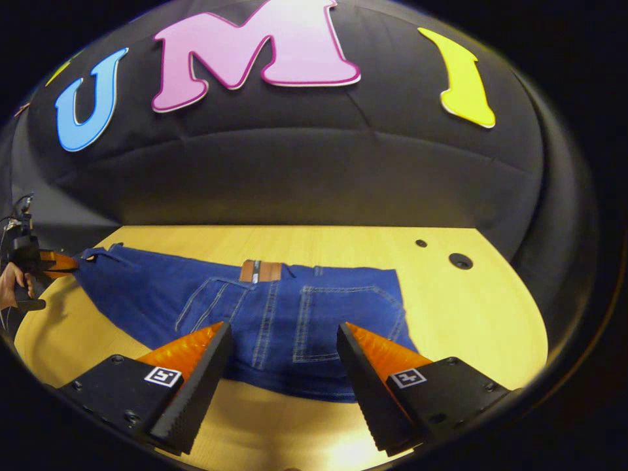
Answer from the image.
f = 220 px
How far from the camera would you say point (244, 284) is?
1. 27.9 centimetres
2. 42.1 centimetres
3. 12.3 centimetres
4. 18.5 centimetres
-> 1
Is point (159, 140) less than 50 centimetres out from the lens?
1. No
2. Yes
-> 2
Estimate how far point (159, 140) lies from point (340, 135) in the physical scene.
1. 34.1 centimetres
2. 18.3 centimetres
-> 1
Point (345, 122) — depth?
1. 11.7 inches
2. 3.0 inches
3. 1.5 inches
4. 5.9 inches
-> 1
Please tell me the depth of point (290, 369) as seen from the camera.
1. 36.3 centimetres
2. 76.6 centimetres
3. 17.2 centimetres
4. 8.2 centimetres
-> 3
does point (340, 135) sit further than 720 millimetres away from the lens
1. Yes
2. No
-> 2
